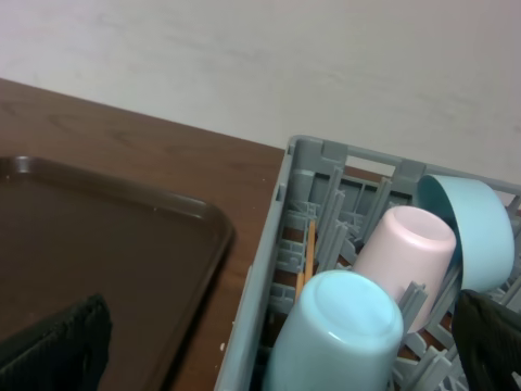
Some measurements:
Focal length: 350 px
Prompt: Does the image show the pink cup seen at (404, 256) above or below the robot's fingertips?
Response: above

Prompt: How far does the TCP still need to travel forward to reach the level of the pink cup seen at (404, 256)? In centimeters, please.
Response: 14.5 centimeters

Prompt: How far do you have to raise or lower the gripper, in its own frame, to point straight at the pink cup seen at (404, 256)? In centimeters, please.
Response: down by 7.8 centimeters

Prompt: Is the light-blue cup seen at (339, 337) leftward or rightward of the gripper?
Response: right

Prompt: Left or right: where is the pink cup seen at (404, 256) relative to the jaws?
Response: right

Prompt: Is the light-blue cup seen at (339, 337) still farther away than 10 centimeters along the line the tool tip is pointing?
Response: no

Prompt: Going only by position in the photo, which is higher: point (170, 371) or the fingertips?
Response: the fingertips

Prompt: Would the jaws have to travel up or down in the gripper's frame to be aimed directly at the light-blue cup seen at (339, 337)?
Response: down

